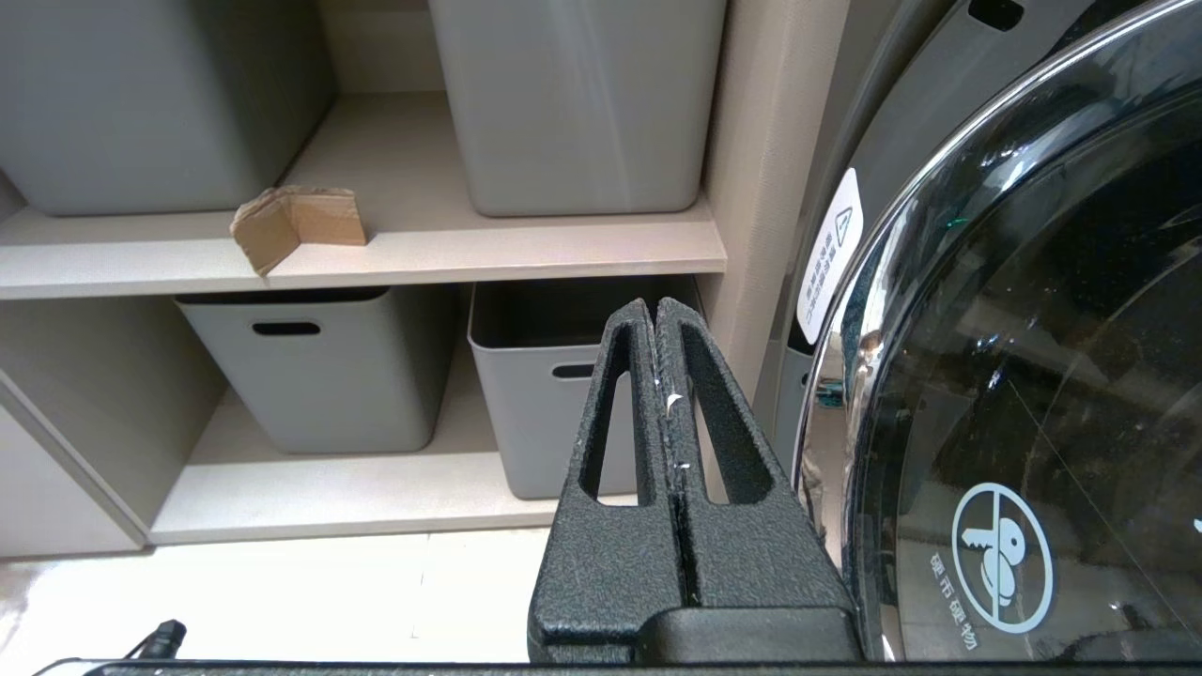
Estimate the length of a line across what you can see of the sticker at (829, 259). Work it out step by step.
True size: about 8.1 cm
Edges: (802, 328), (858, 188)
Apparent size = sqrt((858 - 802)^2 + (328 - 188)^2) = 151 px
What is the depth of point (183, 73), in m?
0.51
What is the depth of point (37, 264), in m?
0.54
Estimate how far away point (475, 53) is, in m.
0.48
